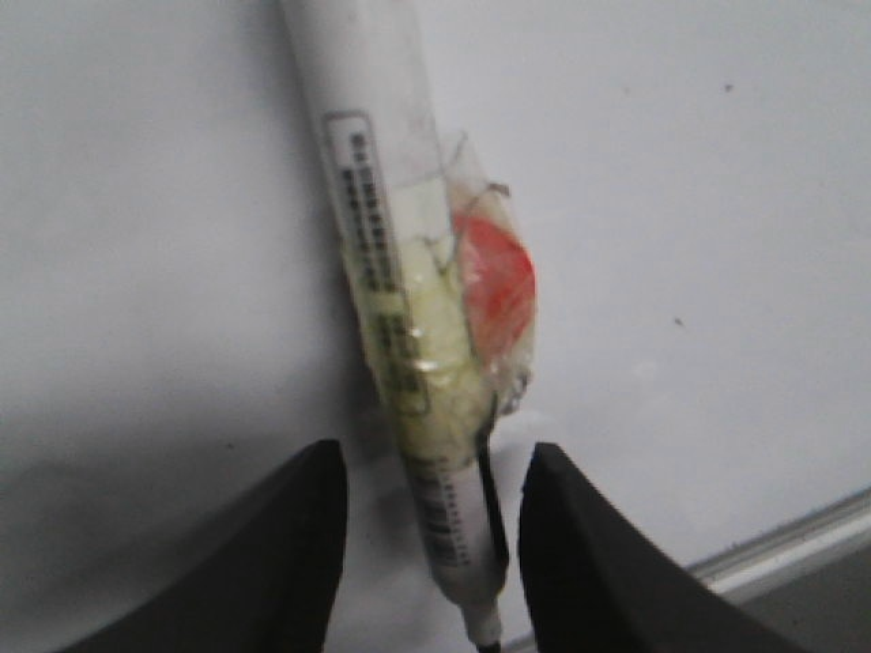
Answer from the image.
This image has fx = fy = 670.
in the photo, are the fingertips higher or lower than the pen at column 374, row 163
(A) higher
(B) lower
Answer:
(B) lower
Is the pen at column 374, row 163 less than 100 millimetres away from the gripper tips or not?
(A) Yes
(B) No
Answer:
(A) Yes
